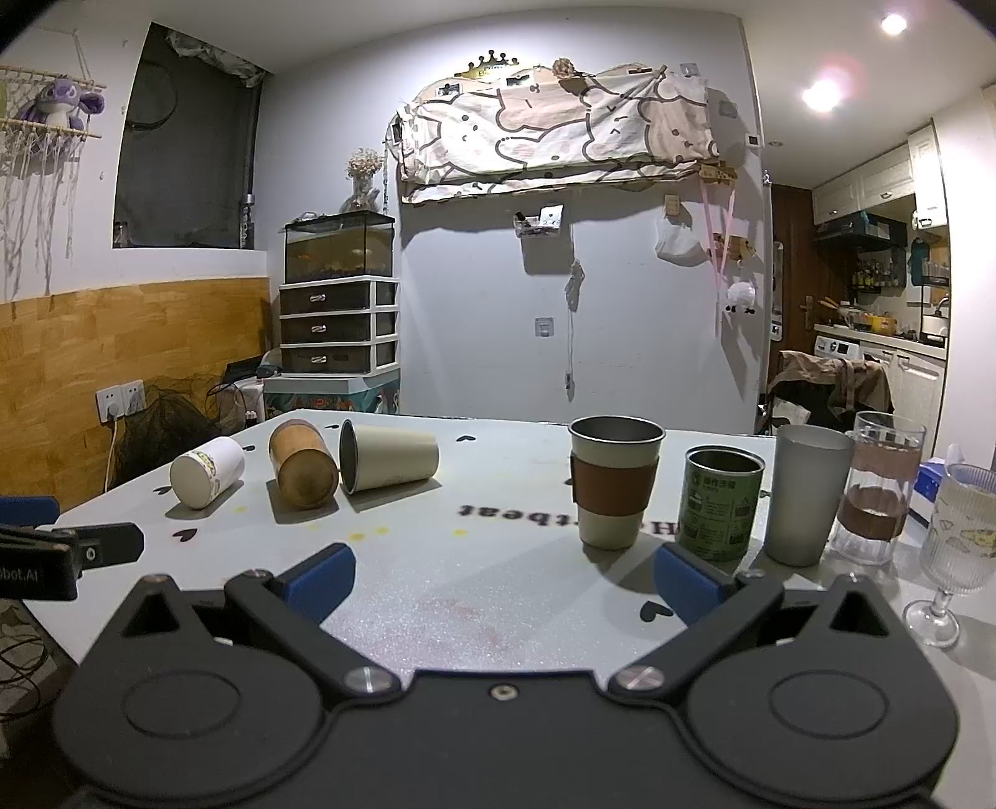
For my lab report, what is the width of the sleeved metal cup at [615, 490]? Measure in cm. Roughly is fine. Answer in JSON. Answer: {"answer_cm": 7}
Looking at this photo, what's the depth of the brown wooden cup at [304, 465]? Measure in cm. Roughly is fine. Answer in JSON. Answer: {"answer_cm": 44}
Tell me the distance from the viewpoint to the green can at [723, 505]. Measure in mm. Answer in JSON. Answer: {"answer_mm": 347}
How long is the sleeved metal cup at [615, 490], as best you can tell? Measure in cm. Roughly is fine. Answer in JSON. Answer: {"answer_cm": 12}
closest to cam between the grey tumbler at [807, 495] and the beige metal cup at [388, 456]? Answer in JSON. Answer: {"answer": "grey tumbler"}
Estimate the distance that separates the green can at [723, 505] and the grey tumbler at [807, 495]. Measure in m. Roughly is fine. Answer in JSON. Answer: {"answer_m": 0.07}
